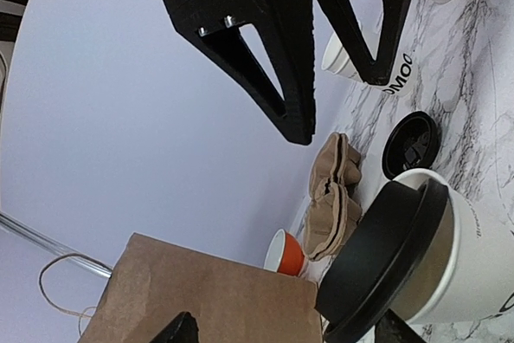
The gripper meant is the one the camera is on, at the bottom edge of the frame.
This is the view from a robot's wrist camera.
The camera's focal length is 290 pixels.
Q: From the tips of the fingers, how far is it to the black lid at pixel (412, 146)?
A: around 11.9 inches
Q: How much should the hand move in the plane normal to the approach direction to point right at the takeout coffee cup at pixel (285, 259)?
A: right: 0.2 inches / down: 10.8 inches
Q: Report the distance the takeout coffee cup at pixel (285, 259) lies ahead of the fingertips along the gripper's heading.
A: around 13.9 inches
